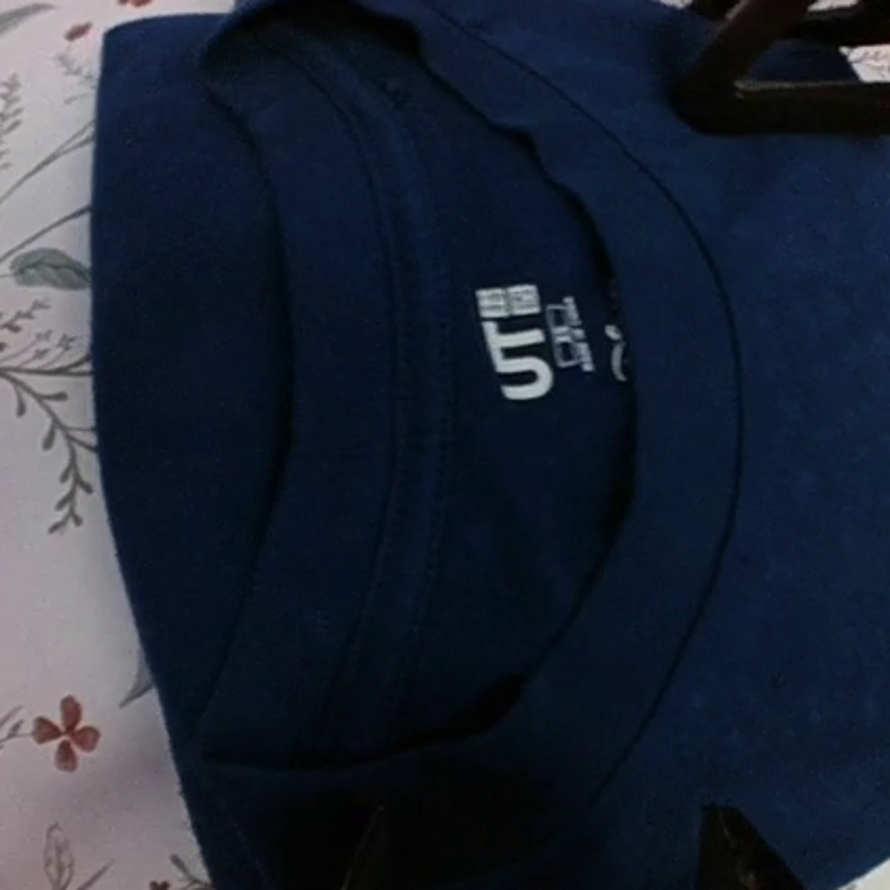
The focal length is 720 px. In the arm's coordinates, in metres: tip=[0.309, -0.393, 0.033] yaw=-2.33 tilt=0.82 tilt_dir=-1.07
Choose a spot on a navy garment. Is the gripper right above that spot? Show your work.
Navy garment: at (580, 480)
Going straight down, the gripper lands at: (522, 826)
Offset right in the image ≈ 0.009 m
Offset up in the image ≈ 0.058 m
Image right, in the arm's axes = (cos(yaw), sin(yaw)) = (cos(-2.33), sin(-2.33)) = (-0.688, -0.725)
Image up, in the arm's axes = (-sin(yaw), cos(yaw)) = (0.725, -0.688)
Move = offset right × image right + offset up × image up = 0.009 × (-0.688, -0.725) + 0.058 × (0.725, -0.688) = (0.036, -0.046) m
Target = tip + move = (0.309, -0.393) + (0.036, -0.046) = (0.345, -0.439) m
Distance to move = √(0.036² + (-0.046)²) = 0.058 m
Lined up (within 0.02 m)? 0.058 ≥ 0.02, so no
